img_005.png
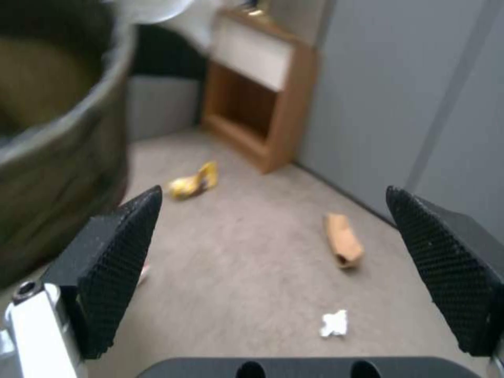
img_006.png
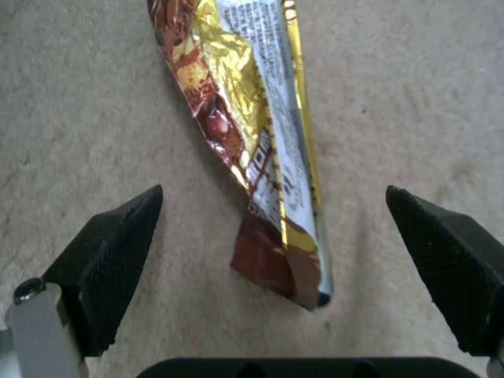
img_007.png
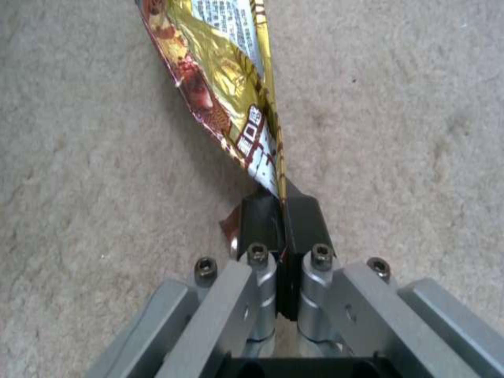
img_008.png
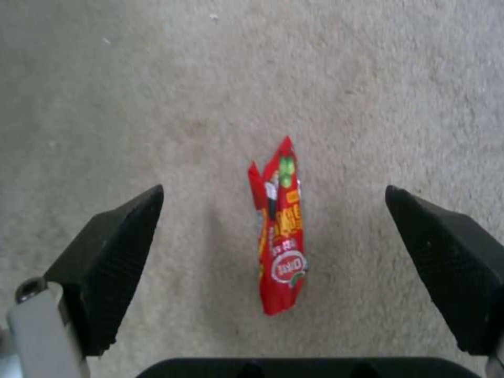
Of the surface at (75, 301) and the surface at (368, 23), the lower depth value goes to the surface at (75, 301).
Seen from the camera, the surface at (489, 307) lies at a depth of 7.2 centimetres.
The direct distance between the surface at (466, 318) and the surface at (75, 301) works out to 11.6 centimetres.
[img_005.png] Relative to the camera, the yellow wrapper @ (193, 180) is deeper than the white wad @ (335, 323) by 24.3 centimetres.
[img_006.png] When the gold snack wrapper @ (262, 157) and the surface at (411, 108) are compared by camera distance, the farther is the surface at (411, 108).
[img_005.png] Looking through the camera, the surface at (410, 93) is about 102.8 centimetres away.
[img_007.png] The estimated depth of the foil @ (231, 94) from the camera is 12.4 centimetres.
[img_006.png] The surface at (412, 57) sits 16.2 centimetres from the camera.
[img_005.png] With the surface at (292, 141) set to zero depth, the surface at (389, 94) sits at -19.4 centimetres.
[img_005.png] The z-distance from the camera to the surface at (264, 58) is 99.2 centimetres.
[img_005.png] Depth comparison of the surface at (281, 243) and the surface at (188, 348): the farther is the surface at (281, 243).
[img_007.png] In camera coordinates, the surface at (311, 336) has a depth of 9.9 centimetres.
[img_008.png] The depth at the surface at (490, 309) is 7.2 centimetres.
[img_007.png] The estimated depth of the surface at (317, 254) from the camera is 9.2 centimetres.
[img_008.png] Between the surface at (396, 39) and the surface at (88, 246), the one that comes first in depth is the surface at (88, 246).
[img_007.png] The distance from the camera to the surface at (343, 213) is 15.1 centimetres.
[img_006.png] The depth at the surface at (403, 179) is 15.6 centimetres.
